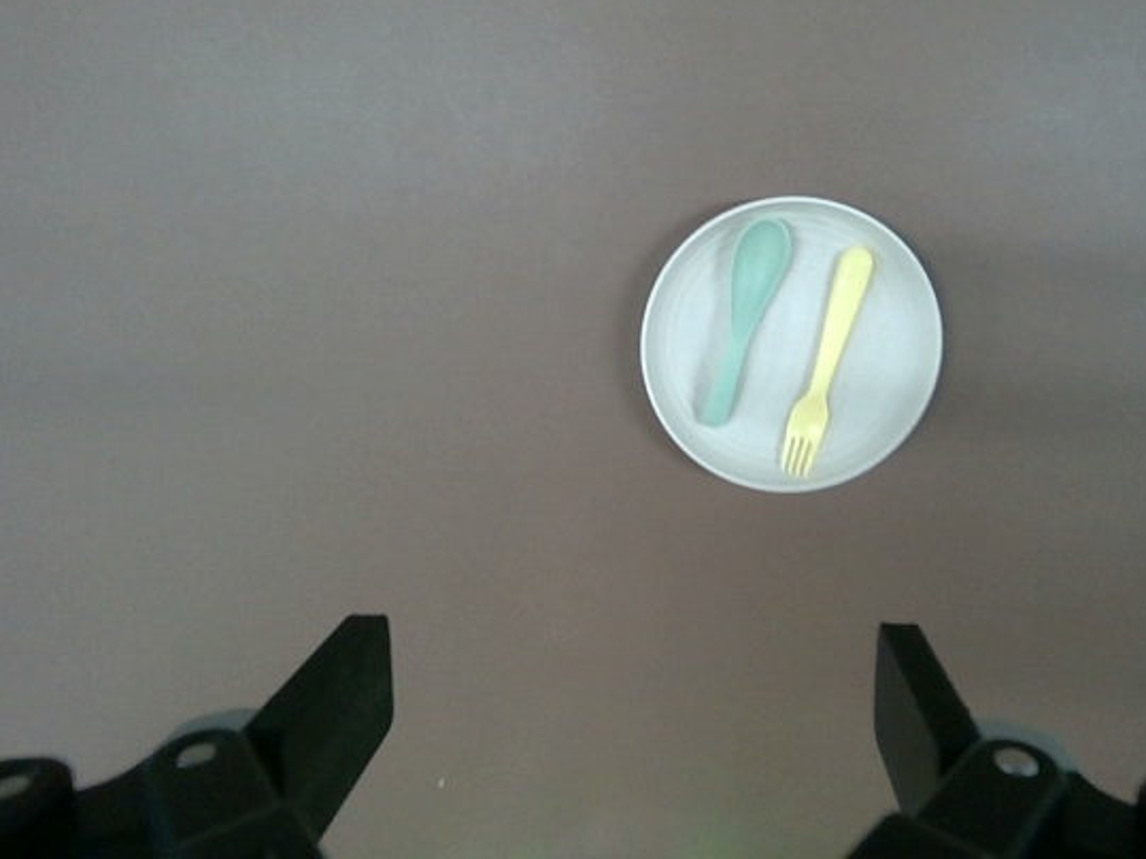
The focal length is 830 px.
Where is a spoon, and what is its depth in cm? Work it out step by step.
Position in the image: (762, 247)
Endpoints: (706, 424), (773, 223)
Size in the image = √((773 - 706)² + (424 - 223)²) = 212 px
True size ≈ 14.4 cm
Depth = focal length × true size / size in the image = 830 × 14.4 / 212 = 56.4 cm
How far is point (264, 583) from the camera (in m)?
0.605
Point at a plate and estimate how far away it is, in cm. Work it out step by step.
Position in the image: (889, 364)
Endpoints: (641, 344), (940, 344)
Size in the image = 940 - 641 = 299 px
True size ≈ 20.2 cm
Depth = focal length × true size / size in the image = 830 × 20.2 / 299 = 56.1 cm
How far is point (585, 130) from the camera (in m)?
0.538
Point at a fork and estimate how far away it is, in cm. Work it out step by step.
Position in the image: (811, 417)
Endpoints: (792, 472), (862, 247)
Size in the image = √((862 - 792)² + (472 - 247)²) = 236 px
True size ≈ 16.2 cm
Depth = focal length × true size / size in the image = 830 × 16.2 / 236 = 57.0 cm
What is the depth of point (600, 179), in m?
0.545
